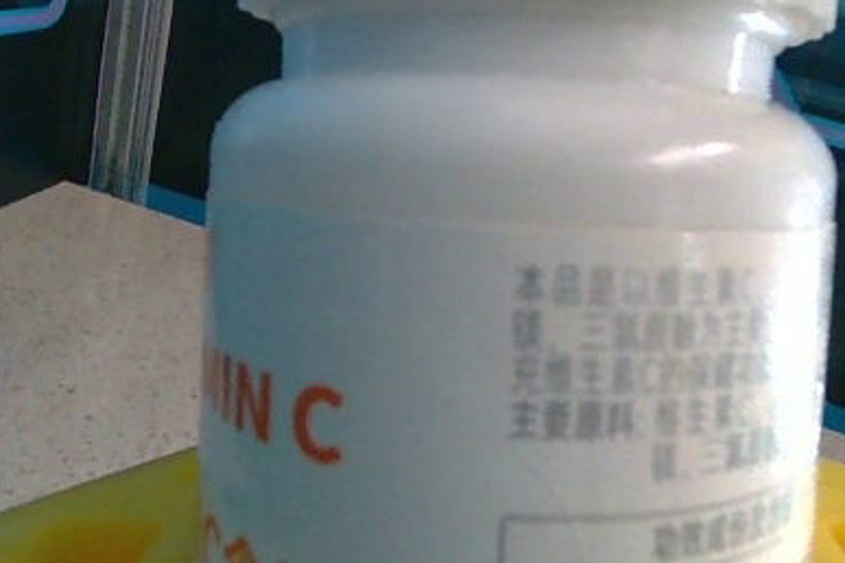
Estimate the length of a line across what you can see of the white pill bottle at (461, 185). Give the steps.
Actual size ≈ 3.9 cm
Endpoints: (213, 176), (832, 200)
Size in the image = √((832 - 213)² + (200 - 176)²) = 619 px
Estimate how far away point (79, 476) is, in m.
0.418
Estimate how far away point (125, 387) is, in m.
0.492
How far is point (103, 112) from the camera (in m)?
0.740
